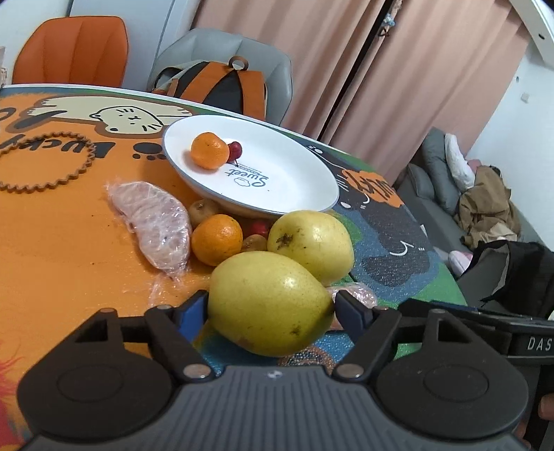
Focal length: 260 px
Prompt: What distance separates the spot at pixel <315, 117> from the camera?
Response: 61.3 in

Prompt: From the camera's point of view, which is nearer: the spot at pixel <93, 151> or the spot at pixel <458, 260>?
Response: the spot at pixel <93, 151>

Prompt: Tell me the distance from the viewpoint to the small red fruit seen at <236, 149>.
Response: 11.9 in

